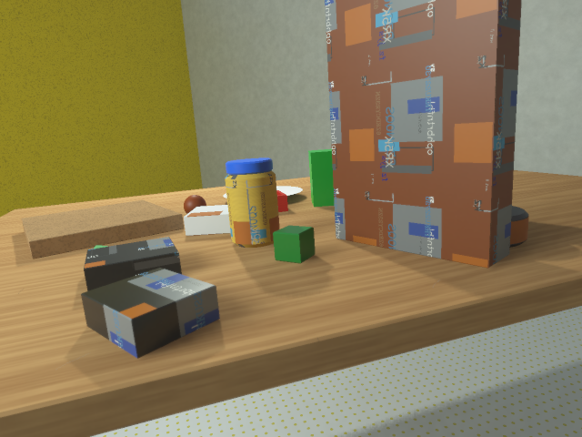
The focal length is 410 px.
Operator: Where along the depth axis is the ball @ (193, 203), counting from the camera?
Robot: 71.4 cm
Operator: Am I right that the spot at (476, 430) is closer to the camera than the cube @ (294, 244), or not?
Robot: No
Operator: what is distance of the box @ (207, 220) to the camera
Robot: 59.8 cm
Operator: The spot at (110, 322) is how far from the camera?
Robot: 29.5 cm
